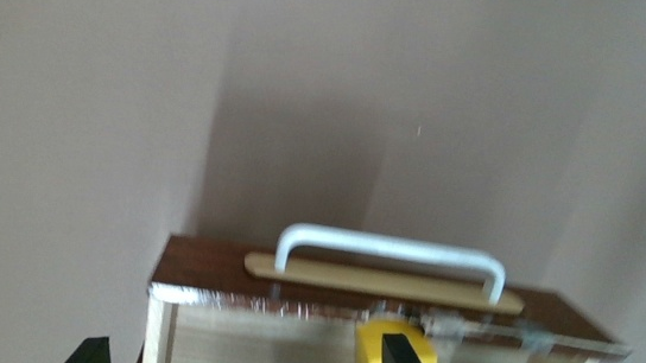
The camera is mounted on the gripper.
how do i move the hand so it points straight at the white handle, left/right and up/down
(in metres) Answer: 0.028 to the right; 0.003 up
Please estimate the fingertips' distance from the yellow block. (in metres) Leave out the unit. Answer: 0.210
Give the along-axis distance from the fingertip plane to the white handle. (in metres) Leave out the unit. Answer: 0.151
